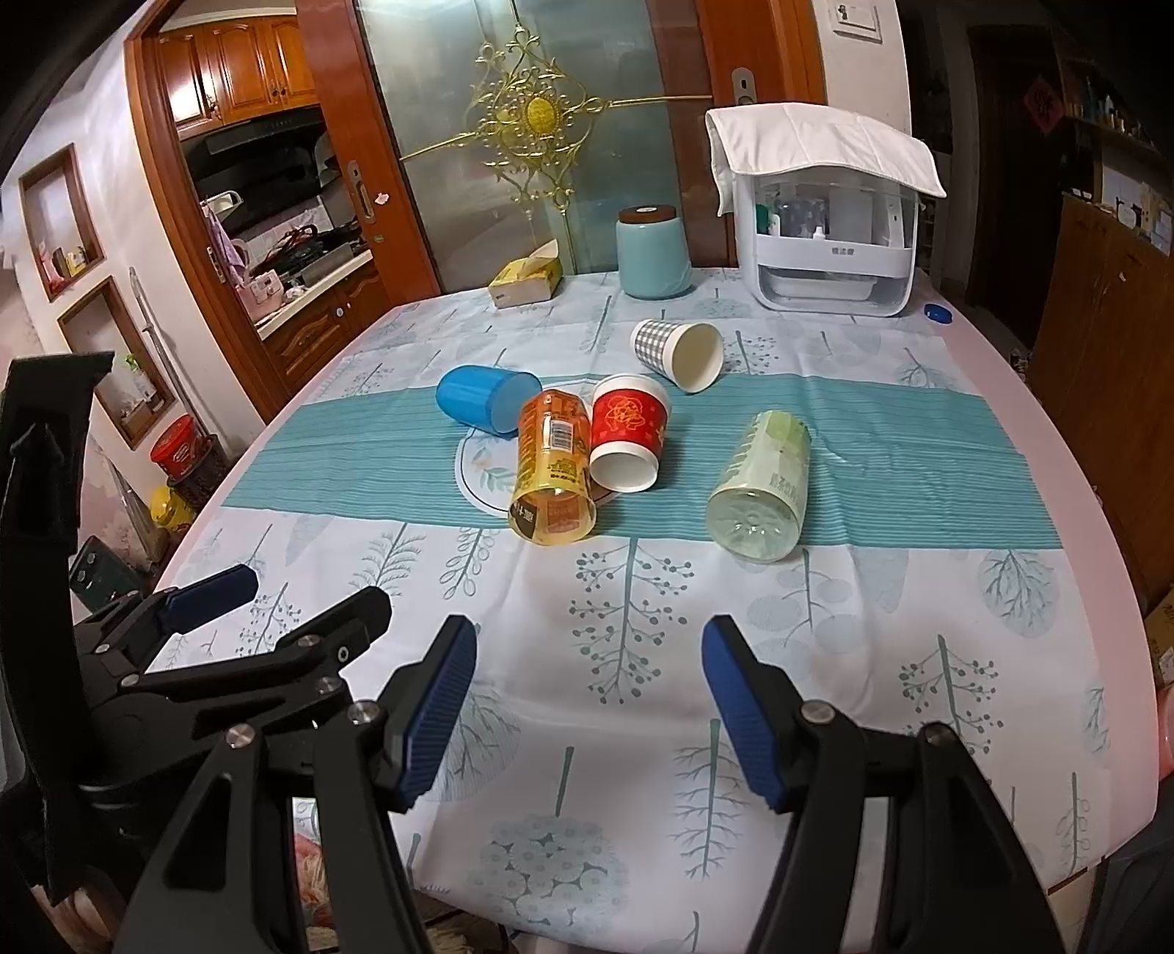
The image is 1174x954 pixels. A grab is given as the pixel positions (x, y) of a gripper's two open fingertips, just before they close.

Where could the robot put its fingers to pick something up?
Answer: [[718, 462], [820, 487]]

